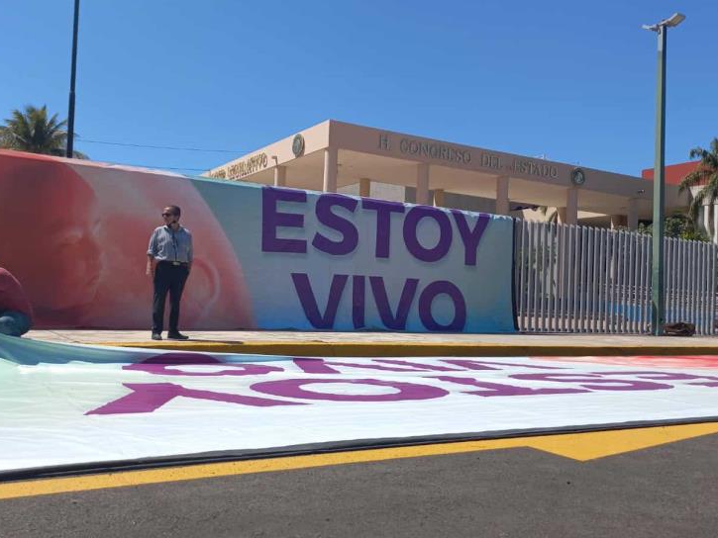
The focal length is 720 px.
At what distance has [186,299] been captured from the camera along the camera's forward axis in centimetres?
1037

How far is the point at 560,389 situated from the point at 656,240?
10.1 metres

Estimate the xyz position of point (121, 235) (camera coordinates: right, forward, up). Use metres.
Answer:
(-3.36, 10.00, 0.47)

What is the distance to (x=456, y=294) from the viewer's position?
515 inches

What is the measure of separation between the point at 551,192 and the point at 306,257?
2071 cm

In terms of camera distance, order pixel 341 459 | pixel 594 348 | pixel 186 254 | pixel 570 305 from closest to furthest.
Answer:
pixel 341 459, pixel 186 254, pixel 594 348, pixel 570 305

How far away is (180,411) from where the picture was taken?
4265 mm

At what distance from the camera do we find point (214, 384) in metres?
5.46

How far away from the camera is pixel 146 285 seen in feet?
33.3

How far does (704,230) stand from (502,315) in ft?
93.3

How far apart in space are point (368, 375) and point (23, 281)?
5.29m

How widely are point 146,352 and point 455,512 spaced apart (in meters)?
4.38

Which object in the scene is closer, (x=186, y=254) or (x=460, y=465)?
(x=460, y=465)

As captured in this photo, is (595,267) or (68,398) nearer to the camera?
(68,398)

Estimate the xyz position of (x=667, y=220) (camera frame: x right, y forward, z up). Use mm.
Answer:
(16376, 38979, 2602)

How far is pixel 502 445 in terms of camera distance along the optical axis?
4020 millimetres

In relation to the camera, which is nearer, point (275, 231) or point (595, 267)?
point (275, 231)

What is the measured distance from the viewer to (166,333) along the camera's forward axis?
940 centimetres

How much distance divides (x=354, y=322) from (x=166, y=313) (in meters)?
3.06

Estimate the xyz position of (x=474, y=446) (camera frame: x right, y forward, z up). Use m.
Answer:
(0.63, 3.94, -0.97)

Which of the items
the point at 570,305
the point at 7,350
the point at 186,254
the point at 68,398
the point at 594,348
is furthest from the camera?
the point at 570,305

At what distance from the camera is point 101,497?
2753 mm

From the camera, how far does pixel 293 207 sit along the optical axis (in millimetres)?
11361
